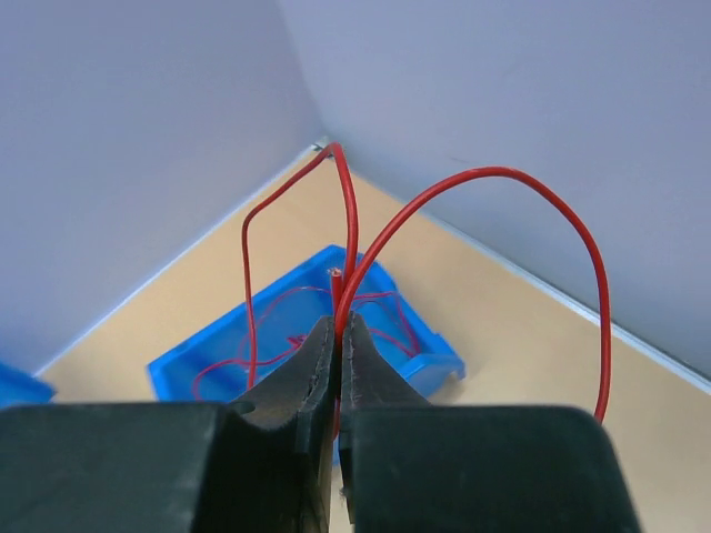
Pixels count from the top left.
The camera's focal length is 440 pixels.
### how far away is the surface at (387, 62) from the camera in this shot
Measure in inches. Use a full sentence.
From where the picture was taken, the surface at (387, 62) is about 17.7 inches away.

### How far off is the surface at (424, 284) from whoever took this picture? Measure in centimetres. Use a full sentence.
From where the picture was taken, the surface at (424, 284) is about 50.9 centimetres away.

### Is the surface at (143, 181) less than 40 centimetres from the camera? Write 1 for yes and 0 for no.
0

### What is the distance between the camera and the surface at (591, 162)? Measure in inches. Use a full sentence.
Measured from the camera, the surface at (591, 162) is 14.0 inches away.

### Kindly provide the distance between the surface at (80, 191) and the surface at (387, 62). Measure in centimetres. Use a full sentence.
distance from the surface at (80, 191) to the surface at (387, 62) is roughly 36.1 centimetres

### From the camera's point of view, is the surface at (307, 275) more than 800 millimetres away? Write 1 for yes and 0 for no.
0

